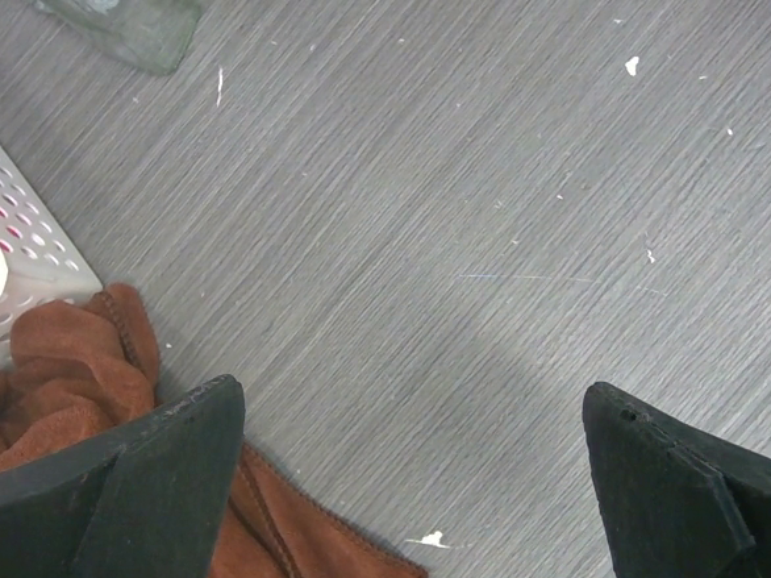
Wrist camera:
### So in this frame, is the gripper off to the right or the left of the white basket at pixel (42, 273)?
right

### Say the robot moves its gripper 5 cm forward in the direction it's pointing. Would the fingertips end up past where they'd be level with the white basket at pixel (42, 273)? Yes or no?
No

